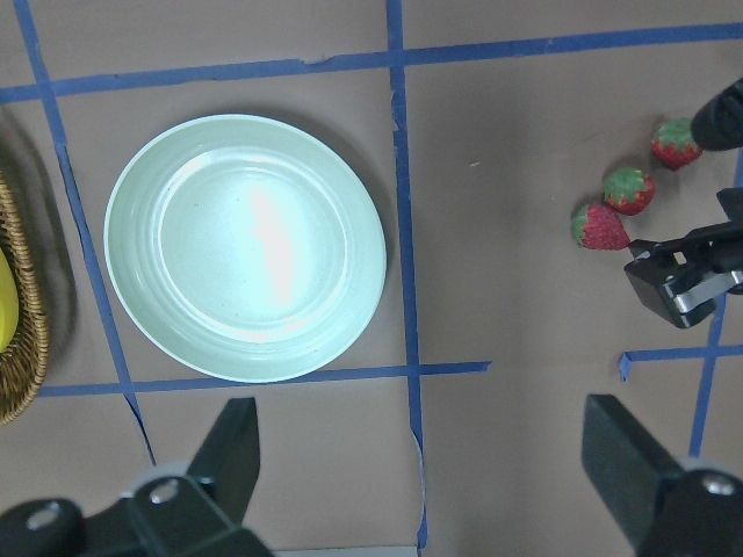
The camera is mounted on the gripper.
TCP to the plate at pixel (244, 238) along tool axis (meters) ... 0.24
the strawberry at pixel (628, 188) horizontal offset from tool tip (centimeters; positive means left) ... -15
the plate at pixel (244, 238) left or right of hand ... left
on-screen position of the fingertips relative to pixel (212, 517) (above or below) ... above
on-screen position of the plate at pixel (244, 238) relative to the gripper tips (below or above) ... above
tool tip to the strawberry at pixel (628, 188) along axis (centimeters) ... 22
